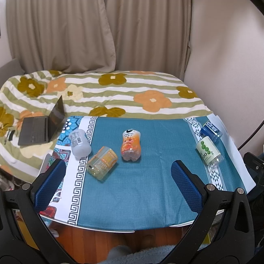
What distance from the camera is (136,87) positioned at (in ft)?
3.367

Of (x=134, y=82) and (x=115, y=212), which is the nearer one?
(x=115, y=212)

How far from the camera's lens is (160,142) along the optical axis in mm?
440

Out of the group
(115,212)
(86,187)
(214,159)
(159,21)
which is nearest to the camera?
(115,212)

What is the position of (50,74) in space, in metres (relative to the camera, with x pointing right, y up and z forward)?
(-0.933, 0.661, 1.121)

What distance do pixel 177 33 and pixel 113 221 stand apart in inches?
67.60

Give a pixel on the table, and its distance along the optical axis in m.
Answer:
(140, 203), 0.294 m

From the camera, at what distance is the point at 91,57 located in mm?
1165

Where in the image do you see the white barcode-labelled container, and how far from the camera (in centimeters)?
[80,143], 33.6 centimeters

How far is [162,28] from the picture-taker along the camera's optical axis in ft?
3.394

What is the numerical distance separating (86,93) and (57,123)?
37.4cm

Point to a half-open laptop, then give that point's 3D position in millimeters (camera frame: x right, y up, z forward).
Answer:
[43,128], at (-583, 18, 678)

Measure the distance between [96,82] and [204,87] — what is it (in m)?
1.086

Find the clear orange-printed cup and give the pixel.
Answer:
(102, 163)

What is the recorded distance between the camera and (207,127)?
0.434m

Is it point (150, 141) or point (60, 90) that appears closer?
point (150, 141)

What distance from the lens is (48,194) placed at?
6.8 centimetres

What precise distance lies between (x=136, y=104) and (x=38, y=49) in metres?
1.329

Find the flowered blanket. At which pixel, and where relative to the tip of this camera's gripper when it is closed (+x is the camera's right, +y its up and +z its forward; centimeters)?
[140, 89], offset (9.0, 38.1, 88.0)

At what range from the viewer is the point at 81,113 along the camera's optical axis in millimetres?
791

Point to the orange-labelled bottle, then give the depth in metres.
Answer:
(131, 146), 0.348 metres

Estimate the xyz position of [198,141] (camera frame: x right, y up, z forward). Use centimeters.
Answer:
(26.7, -3.8, 45.5)

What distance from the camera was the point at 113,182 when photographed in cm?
32.9
